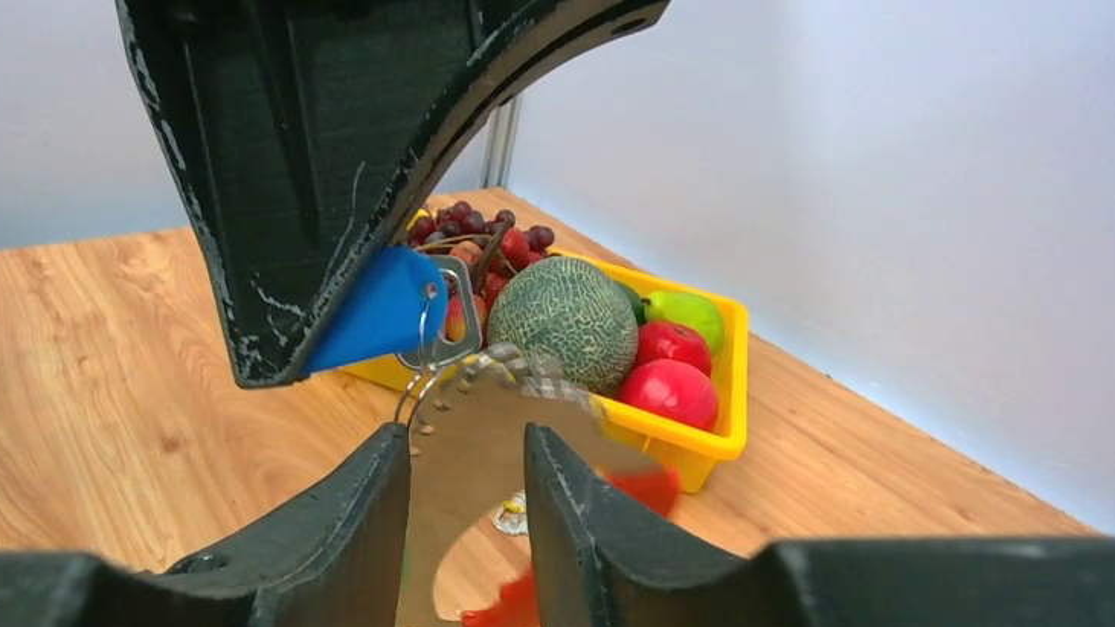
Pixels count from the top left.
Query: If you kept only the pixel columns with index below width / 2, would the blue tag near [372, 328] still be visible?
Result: yes
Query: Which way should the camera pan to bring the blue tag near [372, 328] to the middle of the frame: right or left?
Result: left
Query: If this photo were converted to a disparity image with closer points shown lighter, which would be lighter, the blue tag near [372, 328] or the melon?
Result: the blue tag
